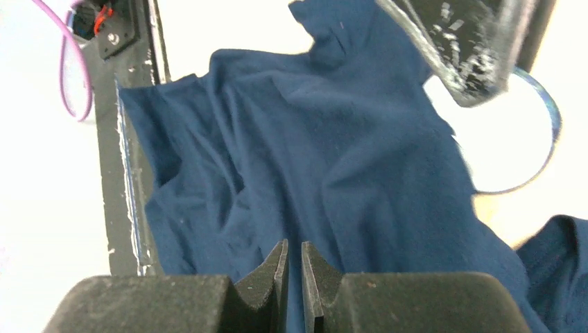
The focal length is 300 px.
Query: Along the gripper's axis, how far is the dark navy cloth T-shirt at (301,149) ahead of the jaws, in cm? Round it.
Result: About 12 centimeters
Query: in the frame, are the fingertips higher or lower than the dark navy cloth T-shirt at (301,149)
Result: Lower
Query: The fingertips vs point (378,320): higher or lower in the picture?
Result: Higher
